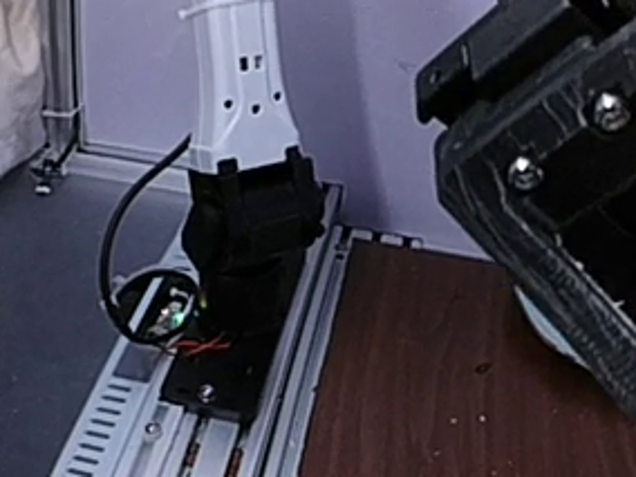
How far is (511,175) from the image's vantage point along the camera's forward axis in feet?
0.460

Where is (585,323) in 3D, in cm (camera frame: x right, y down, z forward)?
(4.4, 1.4, 12.1)

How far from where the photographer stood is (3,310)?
0.576 meters

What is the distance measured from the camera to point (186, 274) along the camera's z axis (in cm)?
63.2

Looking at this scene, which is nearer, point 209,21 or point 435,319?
point 209,21

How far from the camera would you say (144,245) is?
0.661 m

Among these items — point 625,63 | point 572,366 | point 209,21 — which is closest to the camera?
point 625,63

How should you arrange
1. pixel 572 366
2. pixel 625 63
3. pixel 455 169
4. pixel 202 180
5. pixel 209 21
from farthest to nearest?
pixel 572 366
pixel 202 180
pixel 209 21
pixel 455 169
pixel 625 63

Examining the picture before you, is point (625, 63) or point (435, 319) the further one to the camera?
point (435, 319)

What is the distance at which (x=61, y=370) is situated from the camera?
1.749ft

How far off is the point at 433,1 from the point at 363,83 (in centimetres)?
9.9

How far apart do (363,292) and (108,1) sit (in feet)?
1.202

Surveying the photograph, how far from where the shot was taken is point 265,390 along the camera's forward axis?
539 mm

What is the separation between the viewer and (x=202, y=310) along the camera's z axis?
562 mm

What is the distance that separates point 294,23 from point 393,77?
10.0 cm

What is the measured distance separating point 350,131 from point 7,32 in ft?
1.141

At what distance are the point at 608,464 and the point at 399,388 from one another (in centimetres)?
16.3

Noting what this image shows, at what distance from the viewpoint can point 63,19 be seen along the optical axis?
2.272 feet

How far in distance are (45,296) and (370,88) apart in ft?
1.091

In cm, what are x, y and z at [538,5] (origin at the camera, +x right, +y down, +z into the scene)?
(4.3, -4.8, 14.4)

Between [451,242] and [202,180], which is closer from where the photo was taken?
[202,180]

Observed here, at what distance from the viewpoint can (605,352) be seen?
0.116m

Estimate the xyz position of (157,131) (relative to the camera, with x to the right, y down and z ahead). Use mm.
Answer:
(-164, -108, 758)
